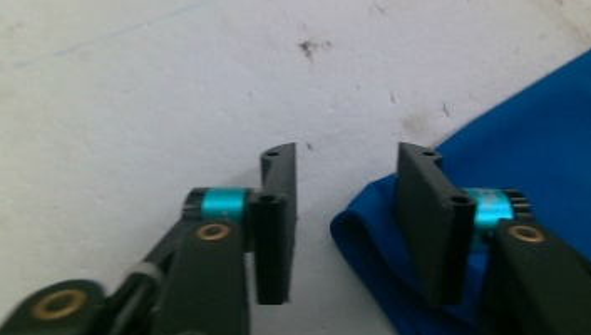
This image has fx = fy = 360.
<question>From this vantage point, how far off is the blue cloth at pixel 578,163? Roughly is fine. Tell me briefly.</question>
<answer>Somewhere near 115 mm.</answer>
<question>Which one is closer up, the spot at pixel 350,213 or the spot at pixel 392,82? Tell me briefly.</question>
<answer>The closer one is the spot at pixel 350,213.</answer>
<question>For the spot at pixel 431,54 and the spot at pixel 236,180, how much farther from the camera is the first? Roughly is fine. Tell me briefly.</question>
<answer>Something like 31 mm.</answer>
